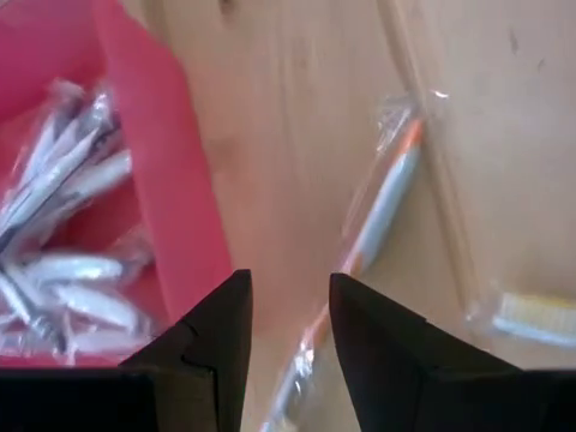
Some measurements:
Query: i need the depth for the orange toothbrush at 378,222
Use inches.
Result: 7.1 in, roughly.
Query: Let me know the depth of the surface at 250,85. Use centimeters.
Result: The surface at 250,85 sits about 19.2 cm away.
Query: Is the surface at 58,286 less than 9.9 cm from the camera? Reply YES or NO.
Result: NO.
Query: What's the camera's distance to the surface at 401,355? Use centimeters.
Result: 6.6 cm or so.
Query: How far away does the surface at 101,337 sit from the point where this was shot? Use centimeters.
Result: It's about 19.9 cm away.
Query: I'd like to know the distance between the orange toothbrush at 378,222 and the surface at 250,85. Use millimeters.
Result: About 91 mm apart.
